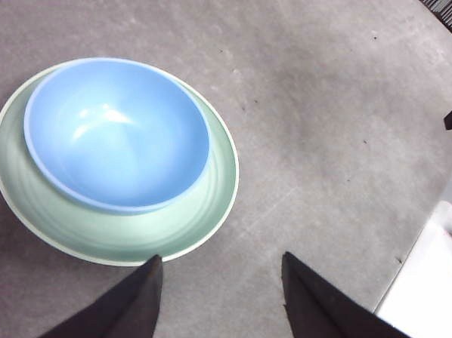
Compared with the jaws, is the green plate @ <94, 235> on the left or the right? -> left
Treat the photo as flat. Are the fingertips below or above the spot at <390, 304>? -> Above.
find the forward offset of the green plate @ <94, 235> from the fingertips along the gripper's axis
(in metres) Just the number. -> 0.129
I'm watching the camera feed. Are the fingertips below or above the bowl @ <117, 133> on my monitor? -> Below.
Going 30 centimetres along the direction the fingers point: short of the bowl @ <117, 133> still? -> No.
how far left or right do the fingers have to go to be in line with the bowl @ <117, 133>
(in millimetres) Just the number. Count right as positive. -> -100
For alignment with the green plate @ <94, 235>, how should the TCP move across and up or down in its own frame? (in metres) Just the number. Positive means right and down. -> [-0.101, 0.061]
